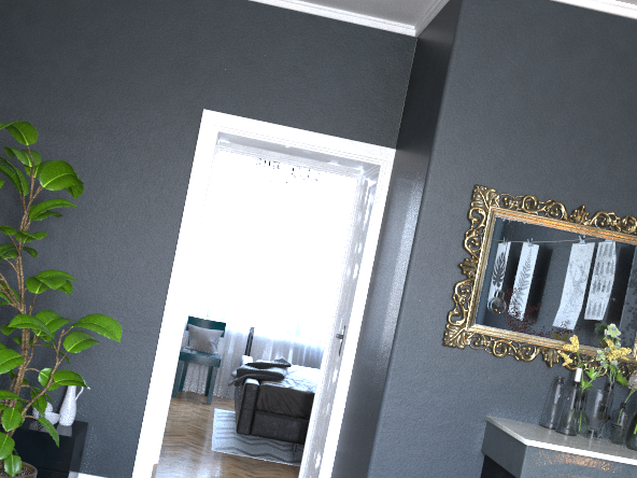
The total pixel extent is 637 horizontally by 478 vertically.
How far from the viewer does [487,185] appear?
4533 millimetres

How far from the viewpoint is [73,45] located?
549cm

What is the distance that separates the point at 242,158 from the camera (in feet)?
33.1

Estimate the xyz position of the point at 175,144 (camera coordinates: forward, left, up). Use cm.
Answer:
(553, 82, 54)

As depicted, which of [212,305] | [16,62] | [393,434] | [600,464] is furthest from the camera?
[212,305]

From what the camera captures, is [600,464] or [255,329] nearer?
[600,464]

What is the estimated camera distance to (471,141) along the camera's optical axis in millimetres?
4530

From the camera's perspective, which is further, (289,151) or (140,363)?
(289,151)

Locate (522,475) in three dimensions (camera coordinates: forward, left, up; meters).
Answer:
(3.91, -0.84, -0.97)

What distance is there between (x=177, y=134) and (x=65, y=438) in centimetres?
183

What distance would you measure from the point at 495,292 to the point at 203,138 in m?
1.98

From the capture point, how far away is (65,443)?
16.1 feet

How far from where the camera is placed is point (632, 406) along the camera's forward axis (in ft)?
15.0

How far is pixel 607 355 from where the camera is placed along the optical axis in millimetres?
4475

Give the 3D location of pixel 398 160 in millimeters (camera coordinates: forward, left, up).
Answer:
(5425, -451, 437)

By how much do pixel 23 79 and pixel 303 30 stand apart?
1630 millimetres

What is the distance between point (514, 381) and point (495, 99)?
1335 mm

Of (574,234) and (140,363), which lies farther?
(140,363)

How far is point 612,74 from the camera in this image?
4603 millimetres

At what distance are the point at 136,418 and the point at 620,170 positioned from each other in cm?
298

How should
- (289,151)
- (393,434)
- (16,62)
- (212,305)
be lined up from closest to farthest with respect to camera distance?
(393,434) < (16,62) < (289,151) < (212,305)

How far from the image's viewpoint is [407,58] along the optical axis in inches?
223

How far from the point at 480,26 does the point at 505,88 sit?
0.31m
